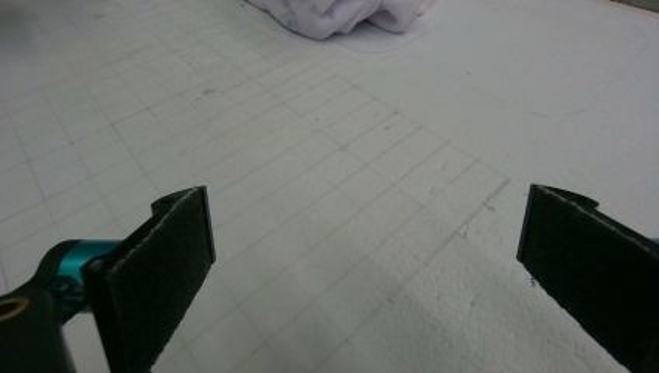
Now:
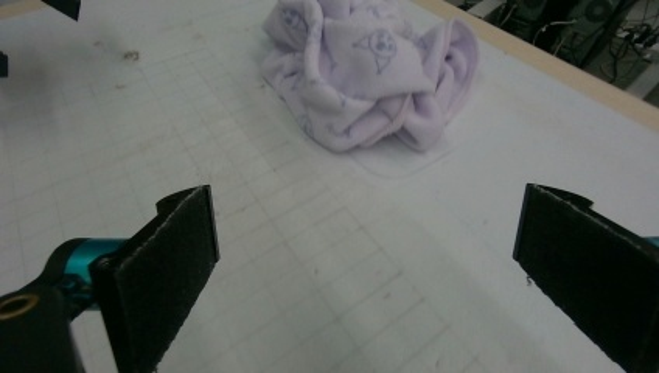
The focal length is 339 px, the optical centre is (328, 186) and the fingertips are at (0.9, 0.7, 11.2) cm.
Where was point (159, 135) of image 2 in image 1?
[145, 45]
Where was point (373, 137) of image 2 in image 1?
[354, 18]
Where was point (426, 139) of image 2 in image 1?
[404, 17]
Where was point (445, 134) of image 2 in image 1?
[420, 20]
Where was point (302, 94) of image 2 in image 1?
out of view
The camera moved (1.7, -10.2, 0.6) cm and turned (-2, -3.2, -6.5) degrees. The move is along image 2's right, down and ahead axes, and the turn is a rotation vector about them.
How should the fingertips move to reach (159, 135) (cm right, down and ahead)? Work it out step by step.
Same point in image 1: (145, 45)
Lens distortion: small
Corrected for the turn = (145, 45) rotated by (2, 3.2, 6.5) degrees = (183, 16)
Disparity in y = 16 − 135 = -119 px
Pixels from centre = 16 − 186 = -170 px
Depth = (focal length × move down − pixels from centre × move ahead) ÷ disparity = (339 × (-10.2) − (-170) × 0.6) ÷ (-119) = (-3457.8 − (-102)) ÷ (-119) = -3355.8 ÷ (-119) = 28.2 cm
Right of the camera = (x − centre x) × depth ÷ focal length = (159 − 328) × 28.2 ÷ 339 = -14.1 cm
Down from the camera = (y − centre y) × depth ÷ focal length = (135 − 186) × 28.2 ÷ 339 = -4.2 cm
From the fingertips = (right, down, depth) − fingertips = (-14.1, -4.2, 28.2) − (0.9, 0.7, 11.2) = (-15.0, -4.9, 17.0) cm
Between the fingers? no
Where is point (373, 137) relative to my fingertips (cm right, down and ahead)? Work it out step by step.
Same point in image 1: (354, 18)
Lens distortion: small
Corrected for the turn = (354, 18) rotated by (2, 3.2, 6.5) degrees = (394, 7)
Disparity in y = 7 − 137 = -130 px
Pixels from centre = 7 − 186 = -179 px
Depth = (focal length × move down − pixels from centre × move ahead) ÷ disparity = (339 × (-10.2) − (-179) × 0.6) ÷ (-130) = (-3457.8 − (-107.4)) ÷ (-130) = -3350.4 ÷ (-130) = 25.8 cm
Right of the camera = (x − centre x) × depth ÷ focal length = (373 − 328) × 25.8 ÷ 339 = 3.4 cm
Down from the camera = (y − centre y) × depth ÷ focal length = (137 − 186) × 25.8 ÷ 339 = -3.7 cm
From the fingertips = (right, down, depth) − fingertips = (3.4, -3.7, 25.8) − (0.9, 0.7, 11.2) = (2.5, -4.4, 14.6) cm
Between the fingers? no
